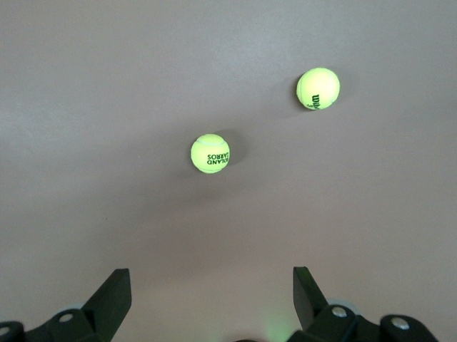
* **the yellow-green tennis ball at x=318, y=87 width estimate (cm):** 6.7
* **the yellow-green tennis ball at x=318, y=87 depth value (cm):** 43.2
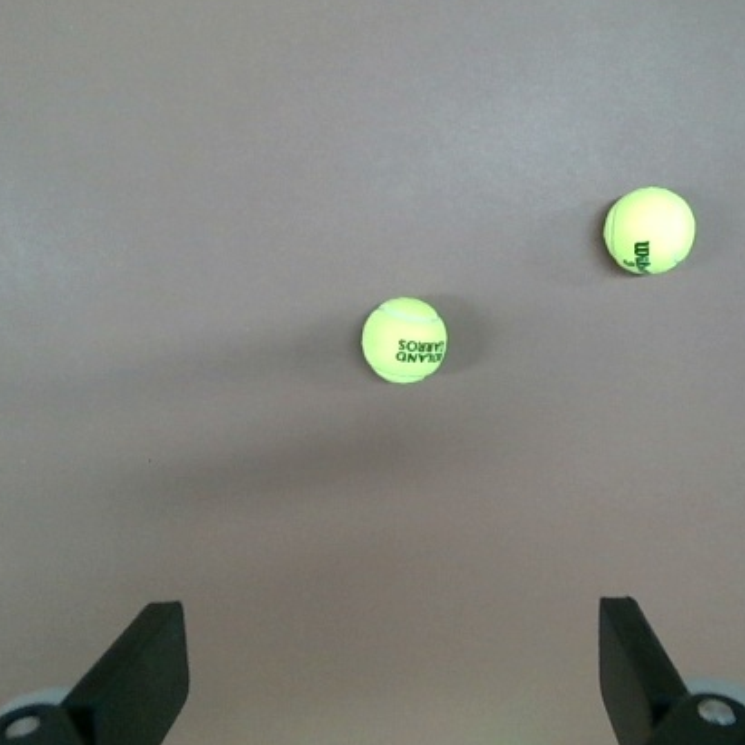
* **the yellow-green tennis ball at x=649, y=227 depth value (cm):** 52.3
